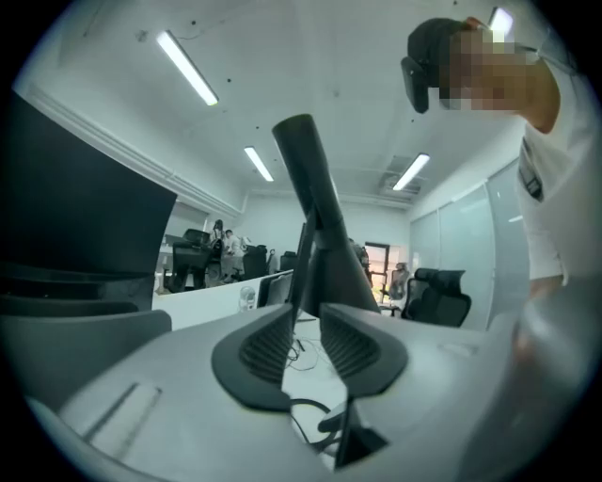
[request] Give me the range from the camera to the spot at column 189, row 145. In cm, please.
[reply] 226
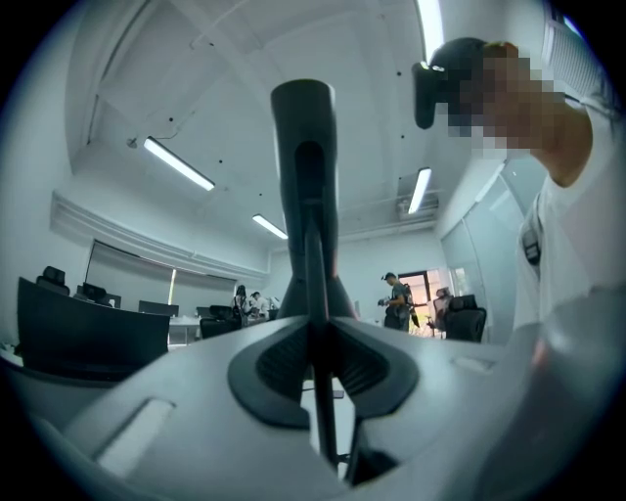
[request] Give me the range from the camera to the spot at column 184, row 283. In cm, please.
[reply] 273
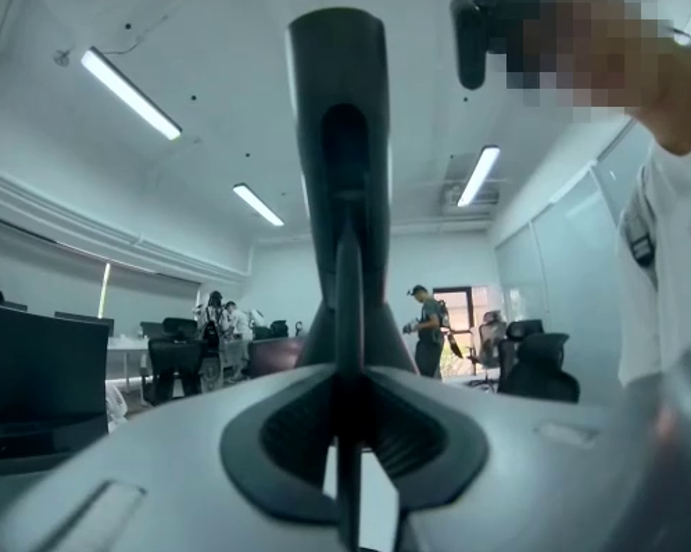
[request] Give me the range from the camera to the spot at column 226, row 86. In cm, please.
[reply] 158
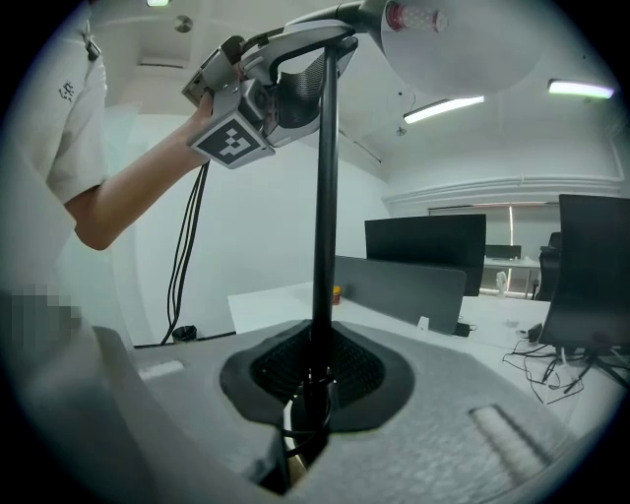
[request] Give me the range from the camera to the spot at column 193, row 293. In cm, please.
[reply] 117
